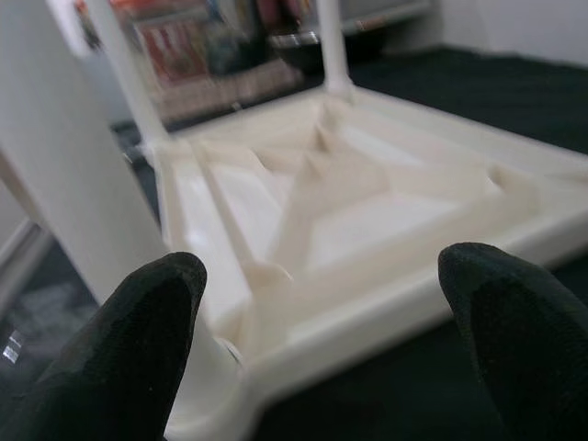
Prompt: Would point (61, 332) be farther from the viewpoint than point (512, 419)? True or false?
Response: True.

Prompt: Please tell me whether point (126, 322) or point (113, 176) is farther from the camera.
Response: Point (113, 176) is more distant.

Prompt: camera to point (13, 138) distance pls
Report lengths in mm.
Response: Roughly 116 mm from the viewpoint.

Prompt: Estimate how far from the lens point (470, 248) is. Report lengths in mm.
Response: Roughly 92 mm from the viewpoint.

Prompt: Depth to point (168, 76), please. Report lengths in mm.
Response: 1142 mm or so.

